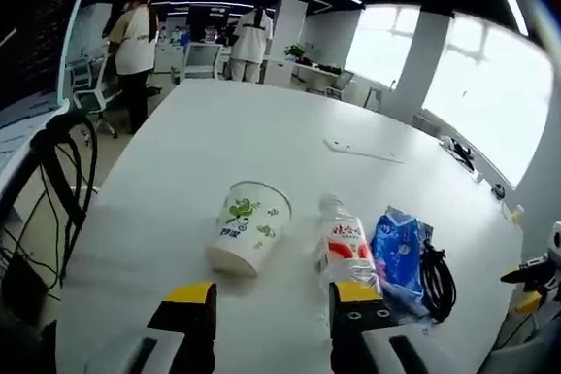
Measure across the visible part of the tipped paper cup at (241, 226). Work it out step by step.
Real size ~ 5.6 cm
Opposite edges: (218, 217), (275, 241)
Size in pixels = sqrt((275 - 218)**2 + (241 - 217)**2) = 62 px
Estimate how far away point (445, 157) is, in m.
0.869
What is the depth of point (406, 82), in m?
2.320
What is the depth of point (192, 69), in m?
1.899
